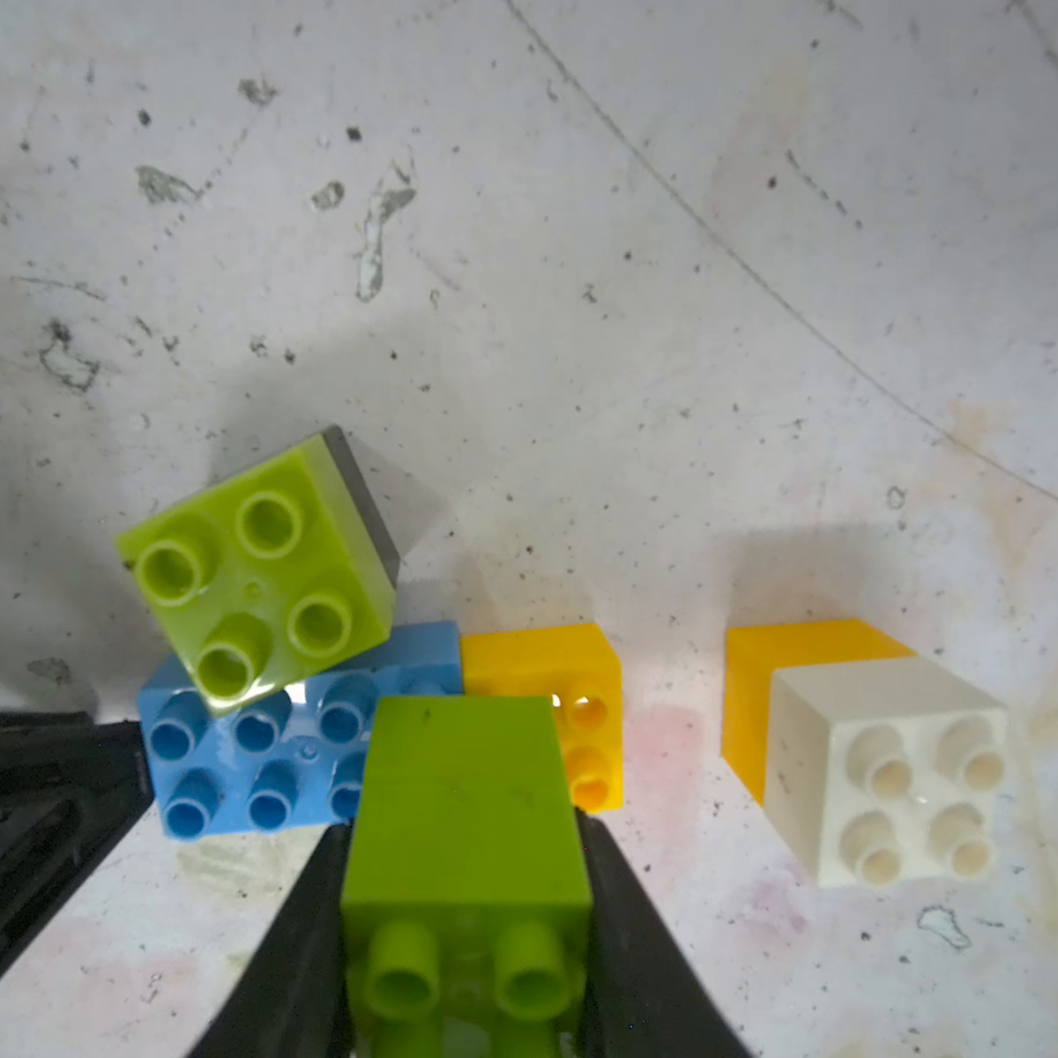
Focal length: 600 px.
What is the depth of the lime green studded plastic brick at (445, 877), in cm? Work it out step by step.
True span ≈ 3.2 cm
Endpoints: (346, 877), (586, 877)
Span in pixels = 586 - 346 = 240 px
Depth = focal length × true span / span in pixels = 600 × 3.2 / 240 = 8.0 cm
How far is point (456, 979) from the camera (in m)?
0.077
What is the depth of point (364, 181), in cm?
11.6
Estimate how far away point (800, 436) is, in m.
0.130
